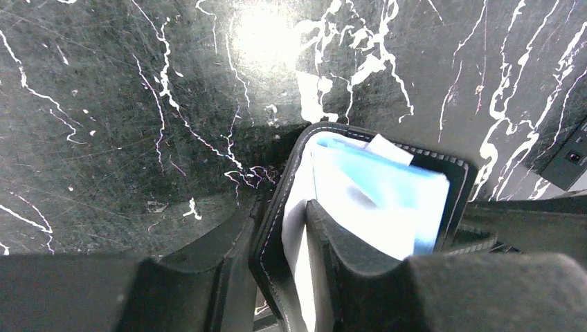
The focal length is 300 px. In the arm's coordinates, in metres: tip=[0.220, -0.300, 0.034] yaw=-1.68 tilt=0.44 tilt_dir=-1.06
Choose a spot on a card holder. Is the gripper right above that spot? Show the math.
Card holder: pixel (268, 262)
Where the gripper would land: (283, 204)
Gap right in the image ≈ -0.019 m
Gap up in the image ≈ 0.005 m (measured in the arm's xy plane; from this camera angle, the point appears below the landing spot)
Image right, in the arm's axes = (cos(yaw), sin(yaw)) = (cos(-1.68), sin(-1.68)) = (-0.109, -0.994)
Image up, in the arm's axes = (-sin(yaw), cos(yaw)) = (0.994, -0.109)
Move = gap right × image right + gap up × image up = -0.019 × (-0.109, -0.994) + 0.005 × (0.994, -0.109) = (0.007, 0.018) m
New position = tip + move = (0.220, -0.300) + (0.007, 0.018) = (0.227, -0.282) m
Length of the move = √(0.007² + 0.018²) = 0.019 m
Lined up (within 0.02 m)? 0.019 < 0.02, so yes
